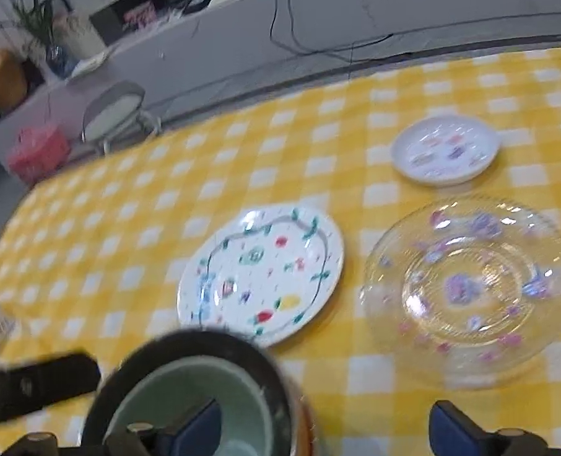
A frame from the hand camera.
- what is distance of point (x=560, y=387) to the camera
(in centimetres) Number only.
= 22
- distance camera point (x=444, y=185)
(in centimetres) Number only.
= 37
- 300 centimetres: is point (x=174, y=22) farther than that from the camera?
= No.
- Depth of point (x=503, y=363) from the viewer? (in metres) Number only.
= 0.24
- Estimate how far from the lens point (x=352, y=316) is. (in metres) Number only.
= 0.31
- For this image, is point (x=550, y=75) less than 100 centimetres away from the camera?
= Yes.
